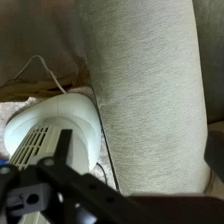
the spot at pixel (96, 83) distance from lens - 0.623 meters
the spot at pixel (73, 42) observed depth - 1.136 meters
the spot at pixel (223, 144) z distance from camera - 0.146 meters
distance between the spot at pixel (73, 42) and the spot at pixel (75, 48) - 0.030 meters
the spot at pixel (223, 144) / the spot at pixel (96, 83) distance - 0.497 meters
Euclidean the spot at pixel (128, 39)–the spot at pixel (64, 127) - 0.238 meters
